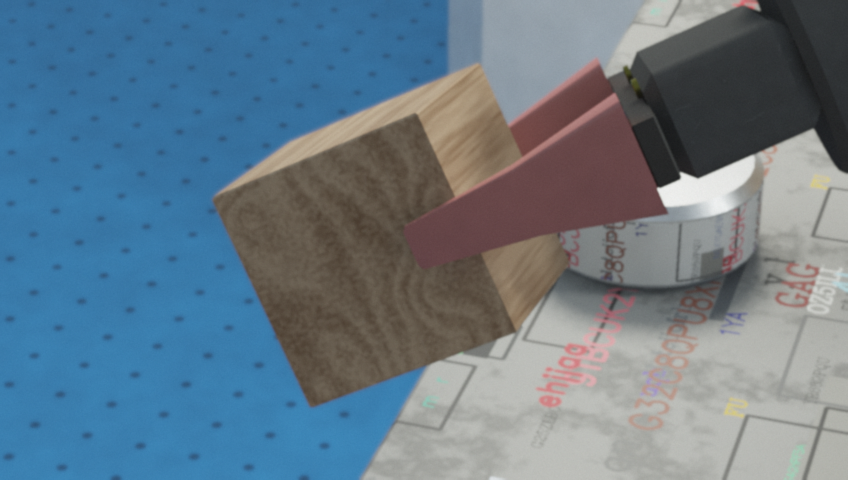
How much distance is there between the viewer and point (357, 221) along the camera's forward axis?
21.56 inches

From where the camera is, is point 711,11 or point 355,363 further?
point 711,11

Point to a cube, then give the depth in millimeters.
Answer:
[357,247], 550 millimeters

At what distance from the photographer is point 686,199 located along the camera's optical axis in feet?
2.699

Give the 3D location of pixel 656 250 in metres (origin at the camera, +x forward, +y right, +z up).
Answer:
(0.823, 0.082, -0.004)

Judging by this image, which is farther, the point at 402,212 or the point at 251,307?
the point at 251,307

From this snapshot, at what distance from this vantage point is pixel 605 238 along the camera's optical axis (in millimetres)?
825

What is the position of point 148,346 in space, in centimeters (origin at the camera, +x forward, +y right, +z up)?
(248.7, -29.5, -11.4)

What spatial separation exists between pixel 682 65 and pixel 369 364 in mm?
103

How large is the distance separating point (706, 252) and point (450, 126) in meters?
0.292

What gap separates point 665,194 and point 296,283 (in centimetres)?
29.5

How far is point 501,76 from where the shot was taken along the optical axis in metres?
2.180

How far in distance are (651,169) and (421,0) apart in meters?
2.768

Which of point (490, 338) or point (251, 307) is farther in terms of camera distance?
point (251, 307)

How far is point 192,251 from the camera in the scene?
266.1 cm

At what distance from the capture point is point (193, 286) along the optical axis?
2594 millimetres

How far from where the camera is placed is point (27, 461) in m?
2.304

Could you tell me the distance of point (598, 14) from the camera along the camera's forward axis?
2.092 meters
